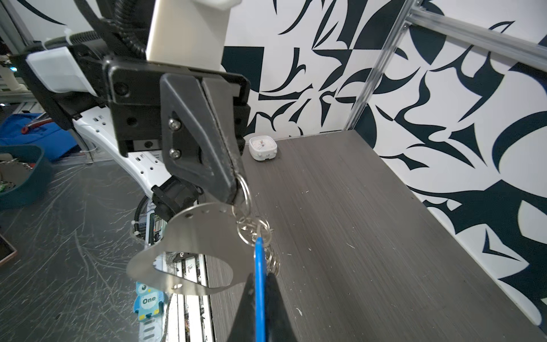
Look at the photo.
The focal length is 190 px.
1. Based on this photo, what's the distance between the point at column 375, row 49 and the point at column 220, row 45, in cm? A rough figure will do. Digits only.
79
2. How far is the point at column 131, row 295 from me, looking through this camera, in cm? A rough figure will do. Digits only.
39
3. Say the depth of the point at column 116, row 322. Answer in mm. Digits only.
359
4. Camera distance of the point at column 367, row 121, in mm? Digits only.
838
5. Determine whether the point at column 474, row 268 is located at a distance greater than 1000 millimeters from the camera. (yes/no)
No
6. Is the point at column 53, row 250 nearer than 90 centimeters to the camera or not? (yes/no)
Yes
